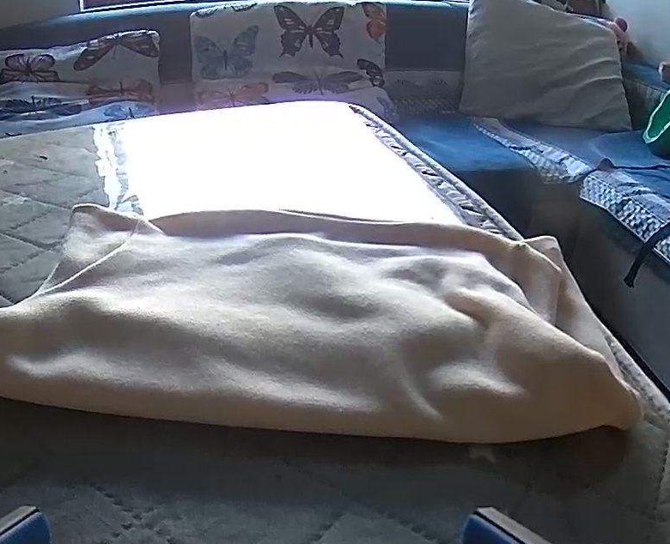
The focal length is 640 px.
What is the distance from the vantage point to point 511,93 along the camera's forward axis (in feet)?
6.658

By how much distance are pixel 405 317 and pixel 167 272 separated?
0.120m

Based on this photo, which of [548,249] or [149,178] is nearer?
[548,249]

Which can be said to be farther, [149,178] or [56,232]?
[149,178]

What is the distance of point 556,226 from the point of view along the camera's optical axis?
5.375 feet

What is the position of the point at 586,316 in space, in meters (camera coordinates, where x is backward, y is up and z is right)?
(-0.298, -0.019, 0.124)

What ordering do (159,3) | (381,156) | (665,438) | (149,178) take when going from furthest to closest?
(159,3) → (381,156) → (149,178) → (665,438)

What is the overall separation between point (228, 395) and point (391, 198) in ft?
0.869

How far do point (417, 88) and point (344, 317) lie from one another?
1915 millimetres

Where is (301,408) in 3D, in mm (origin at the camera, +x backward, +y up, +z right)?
(-229, -49, -12)

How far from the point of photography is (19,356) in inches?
9.33

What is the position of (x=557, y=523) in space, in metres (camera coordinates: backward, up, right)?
(-0.200, -0.084, 0.080)

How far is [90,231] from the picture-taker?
0.326m

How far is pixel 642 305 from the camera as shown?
1.362 metres

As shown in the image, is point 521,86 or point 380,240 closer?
point 380,240

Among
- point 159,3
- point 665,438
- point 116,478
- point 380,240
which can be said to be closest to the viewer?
point 116,478

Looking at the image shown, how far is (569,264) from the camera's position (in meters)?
1.676

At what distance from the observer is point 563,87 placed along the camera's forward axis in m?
2.002

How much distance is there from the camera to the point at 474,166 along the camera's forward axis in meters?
1.573

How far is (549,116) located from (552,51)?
0.786 ft

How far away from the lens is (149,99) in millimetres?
1811

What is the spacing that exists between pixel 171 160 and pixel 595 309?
132.7 centimetres

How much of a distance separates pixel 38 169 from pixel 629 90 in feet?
6.894
